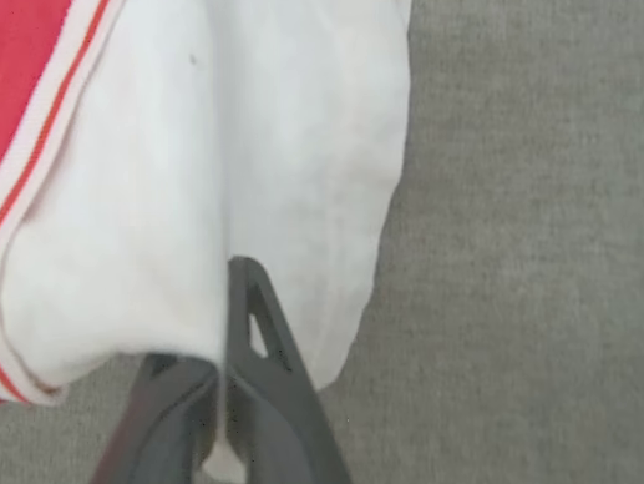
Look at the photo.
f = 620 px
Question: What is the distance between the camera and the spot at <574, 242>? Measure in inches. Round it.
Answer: About 6 in.

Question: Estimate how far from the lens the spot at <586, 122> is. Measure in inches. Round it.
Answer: About 6 in.

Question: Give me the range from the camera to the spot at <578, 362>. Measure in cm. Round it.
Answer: About 16 cm.

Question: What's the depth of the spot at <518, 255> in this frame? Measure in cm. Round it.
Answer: About 16 cm.

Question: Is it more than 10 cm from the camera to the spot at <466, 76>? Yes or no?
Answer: Yes.

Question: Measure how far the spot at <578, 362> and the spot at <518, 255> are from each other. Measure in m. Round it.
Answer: About 0.03 m.

